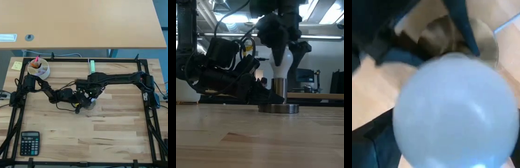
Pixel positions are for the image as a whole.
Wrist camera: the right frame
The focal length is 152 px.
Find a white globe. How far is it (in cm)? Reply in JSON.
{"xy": [456, 114], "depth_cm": 6.3}
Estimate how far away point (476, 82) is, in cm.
6.4
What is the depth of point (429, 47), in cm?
18.6
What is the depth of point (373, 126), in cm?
6.8
